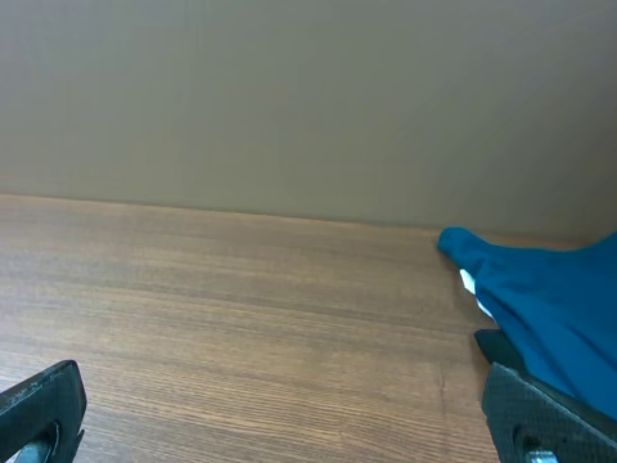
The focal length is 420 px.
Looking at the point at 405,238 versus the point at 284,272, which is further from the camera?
the point at 405,238

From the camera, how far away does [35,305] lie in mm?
417

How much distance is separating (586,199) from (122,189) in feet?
2.170

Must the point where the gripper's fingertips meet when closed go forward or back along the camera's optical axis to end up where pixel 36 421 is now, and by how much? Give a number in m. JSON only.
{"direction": "back", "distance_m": 0.020}

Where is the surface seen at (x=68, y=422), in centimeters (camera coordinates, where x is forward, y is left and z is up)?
(8.6, 5.1, -4.1)

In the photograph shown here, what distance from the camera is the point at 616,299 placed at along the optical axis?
428 millimetres

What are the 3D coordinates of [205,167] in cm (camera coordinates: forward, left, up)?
(60.7, 15.2, 9.3)

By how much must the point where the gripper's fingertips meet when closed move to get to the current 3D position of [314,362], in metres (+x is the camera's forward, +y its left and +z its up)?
(0.269, -0.008, -0.079)

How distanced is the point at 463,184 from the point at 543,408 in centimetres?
52.4

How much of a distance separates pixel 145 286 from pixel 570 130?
1.755ft

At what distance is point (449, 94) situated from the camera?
1.686 ft

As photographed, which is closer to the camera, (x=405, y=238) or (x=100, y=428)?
(x=100, y=428)

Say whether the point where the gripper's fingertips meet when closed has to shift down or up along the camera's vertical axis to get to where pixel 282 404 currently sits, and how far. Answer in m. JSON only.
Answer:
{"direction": "down", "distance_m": 0.099}

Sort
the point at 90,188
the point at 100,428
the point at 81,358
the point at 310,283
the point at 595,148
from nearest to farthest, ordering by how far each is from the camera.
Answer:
the point at 100,428, the point at 81,358, the point at 310,283, the point at 595,148, the point at 90,188

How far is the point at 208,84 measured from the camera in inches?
21.59

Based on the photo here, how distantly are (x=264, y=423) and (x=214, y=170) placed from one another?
0.395 meters

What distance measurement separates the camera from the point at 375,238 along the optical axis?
584mm

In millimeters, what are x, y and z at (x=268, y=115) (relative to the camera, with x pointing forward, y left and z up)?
(557, 55, 156)

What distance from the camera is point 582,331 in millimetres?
379

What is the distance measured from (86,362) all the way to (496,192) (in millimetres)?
516

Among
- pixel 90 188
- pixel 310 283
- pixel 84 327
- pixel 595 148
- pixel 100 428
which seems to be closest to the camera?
pixel 100 428

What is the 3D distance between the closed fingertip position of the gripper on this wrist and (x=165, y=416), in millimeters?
255

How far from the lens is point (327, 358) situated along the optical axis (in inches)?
14.56

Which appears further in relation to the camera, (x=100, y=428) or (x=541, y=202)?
(x=541, y=202)

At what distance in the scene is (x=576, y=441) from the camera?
69mm

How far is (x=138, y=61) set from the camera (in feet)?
1.794

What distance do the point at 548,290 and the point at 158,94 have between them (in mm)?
533
